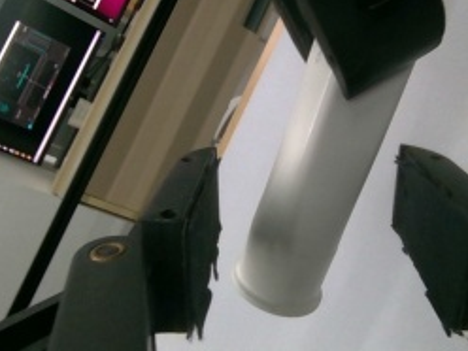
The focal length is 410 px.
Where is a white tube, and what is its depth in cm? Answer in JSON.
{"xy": [338, 127], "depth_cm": 9.4}
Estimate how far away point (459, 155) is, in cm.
18.6
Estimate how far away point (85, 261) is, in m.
0.07
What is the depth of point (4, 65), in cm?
162.3
